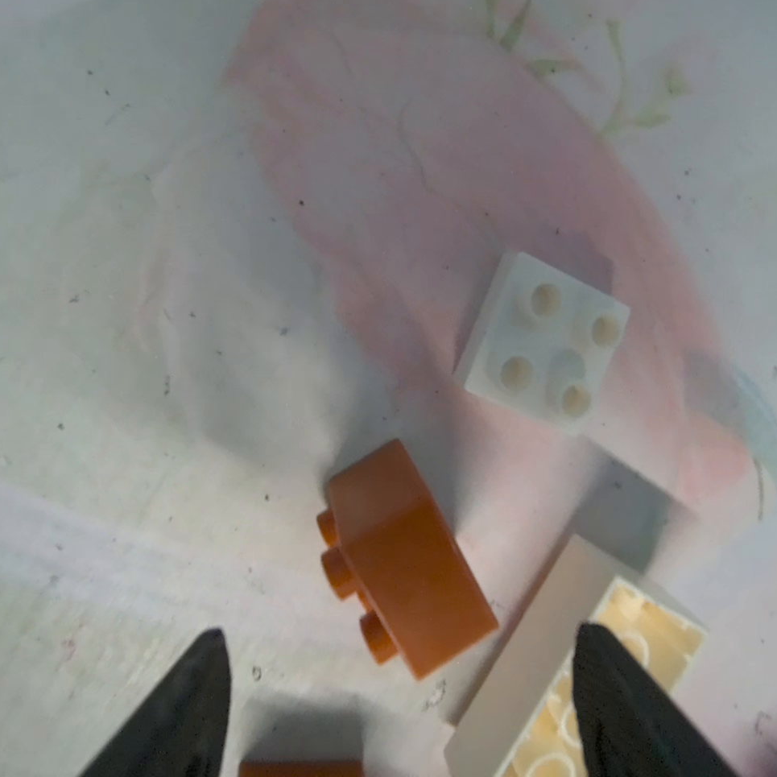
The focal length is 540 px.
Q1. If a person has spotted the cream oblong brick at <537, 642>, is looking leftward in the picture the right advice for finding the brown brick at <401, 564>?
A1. Yes

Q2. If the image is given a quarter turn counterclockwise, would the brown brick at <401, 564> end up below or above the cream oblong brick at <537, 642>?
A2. Below

